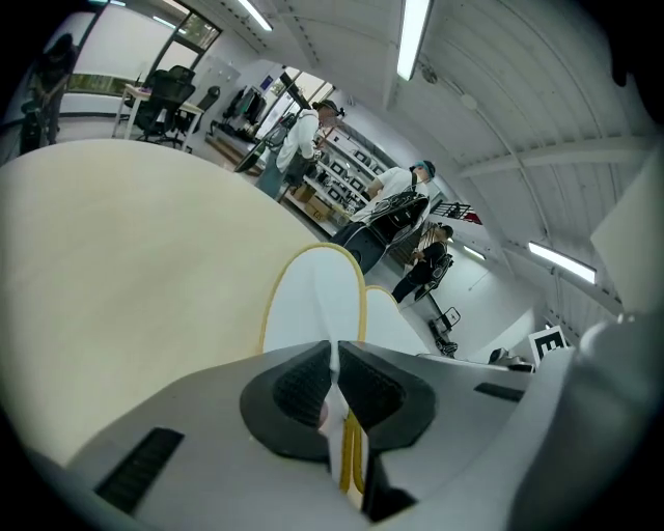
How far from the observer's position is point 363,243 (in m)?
1.29

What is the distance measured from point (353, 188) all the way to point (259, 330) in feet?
9.34

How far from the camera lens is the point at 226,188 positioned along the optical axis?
39.2cm

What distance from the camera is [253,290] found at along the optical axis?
9.31 inches

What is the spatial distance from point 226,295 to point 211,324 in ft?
0.17

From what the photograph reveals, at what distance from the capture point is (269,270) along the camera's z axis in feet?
0.97

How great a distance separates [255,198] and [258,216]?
0.386 ft

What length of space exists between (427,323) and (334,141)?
4.58 meters

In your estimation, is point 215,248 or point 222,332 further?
point 215,248

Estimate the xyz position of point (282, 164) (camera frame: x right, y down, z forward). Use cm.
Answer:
(-54.6, -108.9, 147.5)

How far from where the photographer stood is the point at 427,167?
1218mm

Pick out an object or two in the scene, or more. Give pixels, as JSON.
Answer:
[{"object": "table", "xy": [156, 228]}]

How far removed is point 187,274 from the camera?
172mm

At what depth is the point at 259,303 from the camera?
8.98 inches

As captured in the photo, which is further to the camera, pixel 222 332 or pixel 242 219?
pixel 242 219

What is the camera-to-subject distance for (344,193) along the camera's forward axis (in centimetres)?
280.3

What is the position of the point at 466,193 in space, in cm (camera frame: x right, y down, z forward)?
(277.8, -150.9, 253.1)
